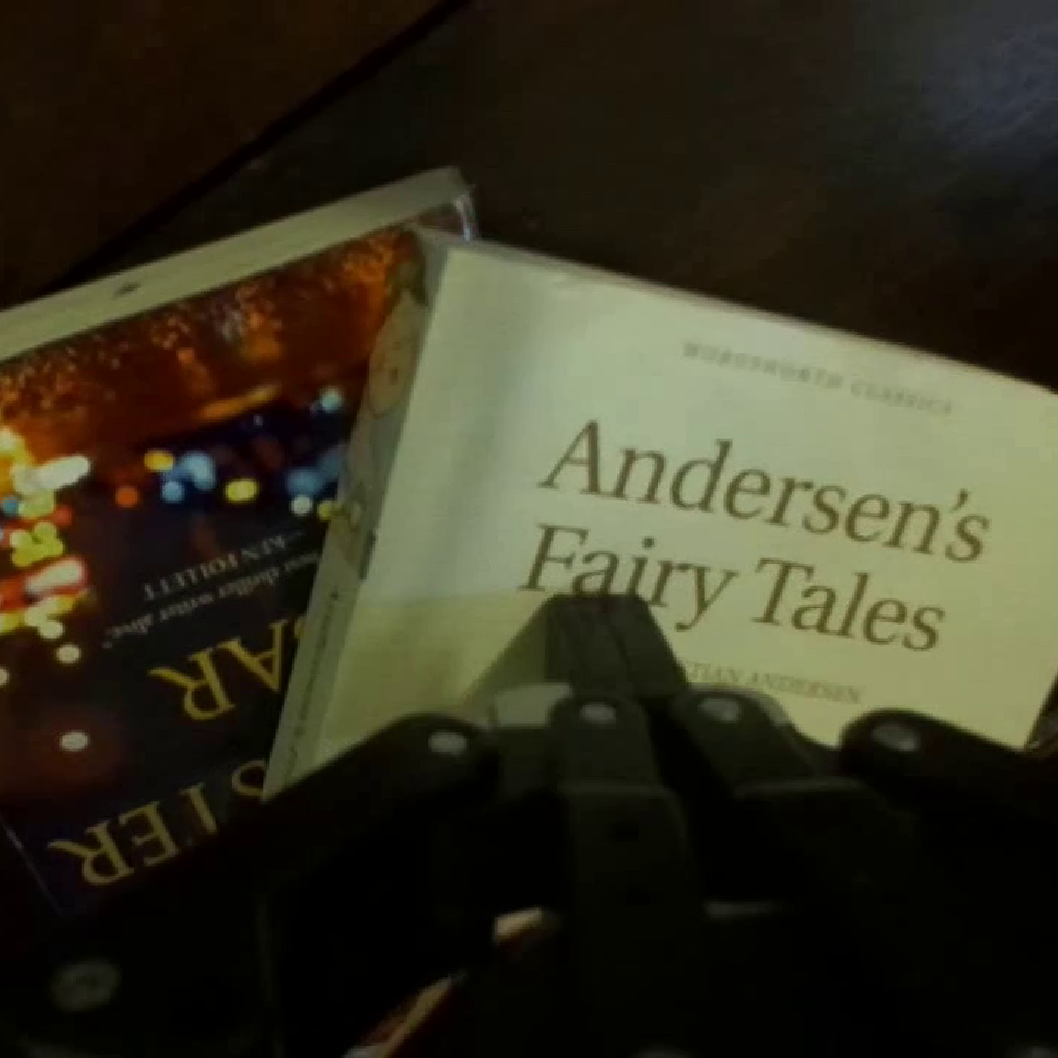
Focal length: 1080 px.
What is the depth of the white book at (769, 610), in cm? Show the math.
Physical span ≈ 12.4 cm
Edges: (339, 502), (1050, 682)
Span in the image = sqrt((1050 - 339)^2 + (682 - 502)^2) = 733 px
Distance from the camera = focal length * physical span / span in the image = 1080 * 12.4 / 733 = 18.3 cm
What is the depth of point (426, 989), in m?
0.12
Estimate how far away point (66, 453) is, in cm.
15.8
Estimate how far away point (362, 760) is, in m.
0.12
